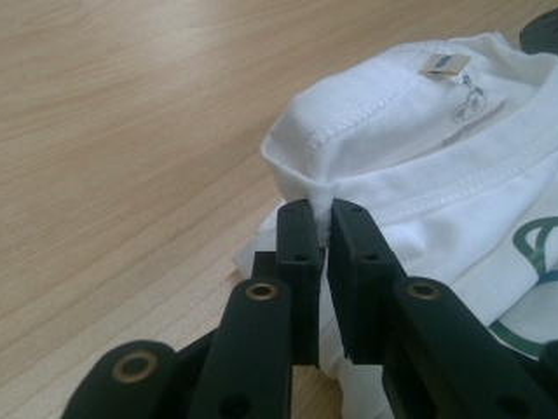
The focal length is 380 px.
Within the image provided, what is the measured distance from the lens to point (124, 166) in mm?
173

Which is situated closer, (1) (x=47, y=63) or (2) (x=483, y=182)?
(2) (x=483, y=182)

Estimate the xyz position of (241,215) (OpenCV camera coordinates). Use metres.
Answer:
(-0.017, 0.003, 0.168)

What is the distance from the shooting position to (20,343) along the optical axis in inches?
5.19

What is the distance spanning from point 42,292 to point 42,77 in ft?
0.383

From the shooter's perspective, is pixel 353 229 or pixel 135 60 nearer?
pixel 353 229

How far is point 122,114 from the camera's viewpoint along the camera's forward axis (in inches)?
7.42

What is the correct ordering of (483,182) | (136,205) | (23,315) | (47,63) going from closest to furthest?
(483,182)
(23,315)
(136,205)
(47,63)

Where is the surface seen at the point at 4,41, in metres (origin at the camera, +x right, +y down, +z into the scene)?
(-0.148, -0.091, 0.203)

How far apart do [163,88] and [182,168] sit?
0.053 meters

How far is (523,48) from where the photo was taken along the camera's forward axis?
162 millimetres

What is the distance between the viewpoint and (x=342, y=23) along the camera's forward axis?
0.817 feet

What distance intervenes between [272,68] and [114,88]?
0.286 feet

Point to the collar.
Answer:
(326,213)

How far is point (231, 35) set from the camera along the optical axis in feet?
0.751

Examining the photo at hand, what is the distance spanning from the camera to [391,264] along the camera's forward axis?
75 millimetres

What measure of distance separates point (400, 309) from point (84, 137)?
0.550 feet

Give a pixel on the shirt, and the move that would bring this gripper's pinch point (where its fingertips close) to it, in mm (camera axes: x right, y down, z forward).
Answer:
(523, 130), offset (64, -32, 0)

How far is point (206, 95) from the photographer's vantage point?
20.2cm
